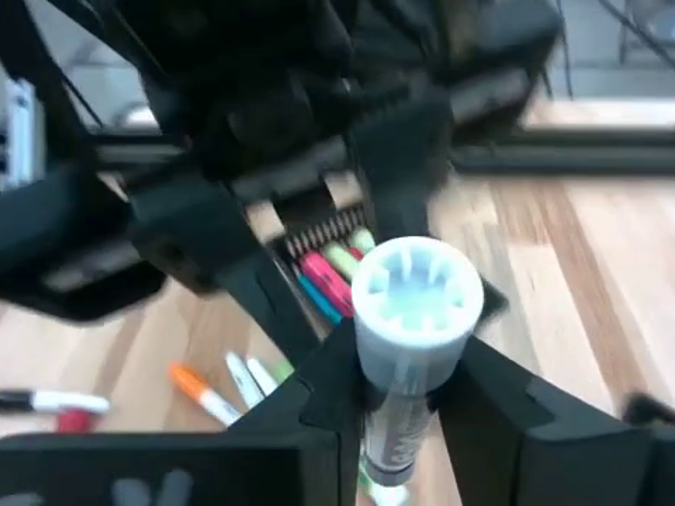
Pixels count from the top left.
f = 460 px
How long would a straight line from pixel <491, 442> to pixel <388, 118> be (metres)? 0.088
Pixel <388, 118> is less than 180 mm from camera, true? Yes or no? yes
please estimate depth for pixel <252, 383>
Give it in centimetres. 31.9
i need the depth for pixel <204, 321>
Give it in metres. 0.368
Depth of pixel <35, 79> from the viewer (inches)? 17.4
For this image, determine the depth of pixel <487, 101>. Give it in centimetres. 15.4
